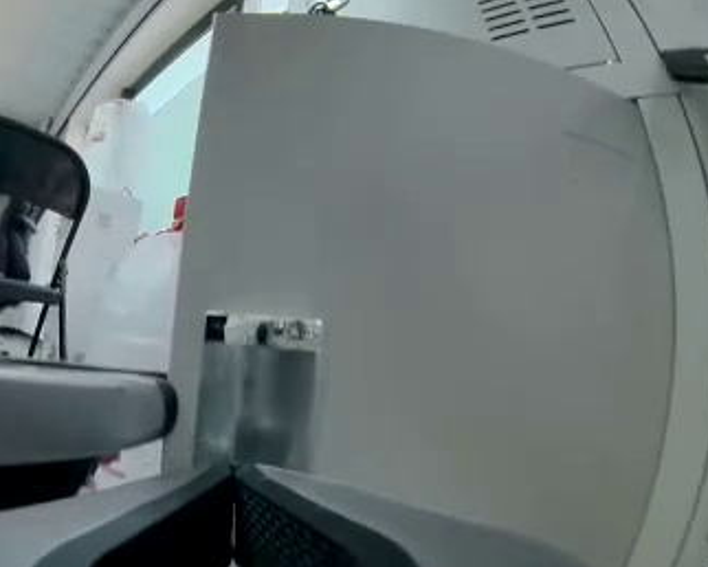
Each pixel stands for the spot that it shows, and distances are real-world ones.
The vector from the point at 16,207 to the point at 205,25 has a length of 181 cm.
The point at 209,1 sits 166 cm from the camera.
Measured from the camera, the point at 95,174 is 97 cm away.
